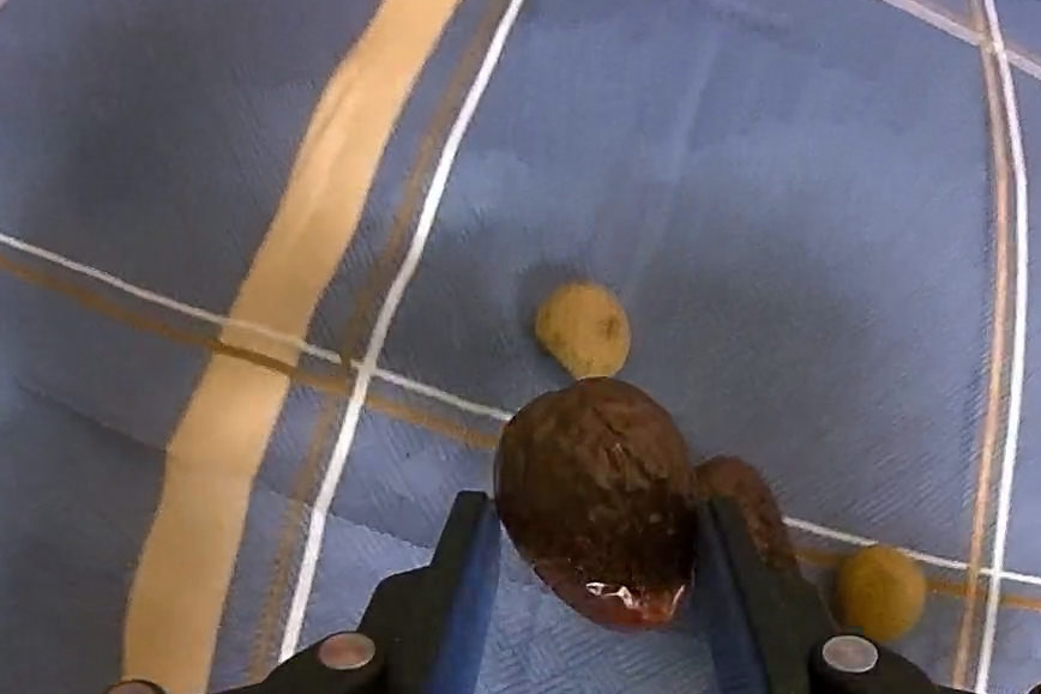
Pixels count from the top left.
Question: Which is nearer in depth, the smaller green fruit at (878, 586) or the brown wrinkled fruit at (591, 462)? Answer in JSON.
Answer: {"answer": "brown wrinkled fruit"}

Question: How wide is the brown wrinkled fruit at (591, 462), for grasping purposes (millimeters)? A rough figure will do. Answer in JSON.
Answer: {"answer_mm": 33}

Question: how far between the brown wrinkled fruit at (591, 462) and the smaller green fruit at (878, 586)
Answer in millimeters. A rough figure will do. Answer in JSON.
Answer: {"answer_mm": 108}

